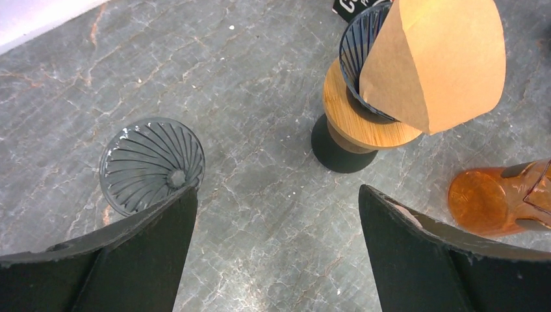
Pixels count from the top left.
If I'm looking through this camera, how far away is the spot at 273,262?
Approximately 35 cm.
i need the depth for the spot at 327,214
36 cm, roughly.
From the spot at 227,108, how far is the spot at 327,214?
Best guess: 20 cm.
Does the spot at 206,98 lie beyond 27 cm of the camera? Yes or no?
Yes.
